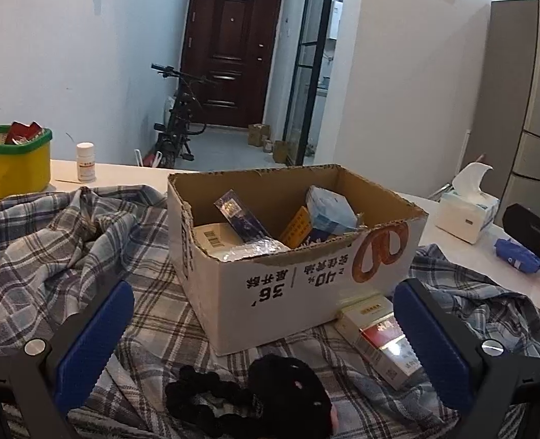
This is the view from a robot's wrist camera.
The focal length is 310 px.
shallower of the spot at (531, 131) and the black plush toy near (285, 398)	the black plush toy near (285, 398)
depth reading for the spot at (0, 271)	7.8 inches
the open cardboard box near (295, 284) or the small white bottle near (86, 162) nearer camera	the open cardboard box
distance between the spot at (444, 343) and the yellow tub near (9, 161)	18.8 inches
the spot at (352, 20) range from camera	55.1 inches
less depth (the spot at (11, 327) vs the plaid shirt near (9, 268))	the spot at (11, 327)
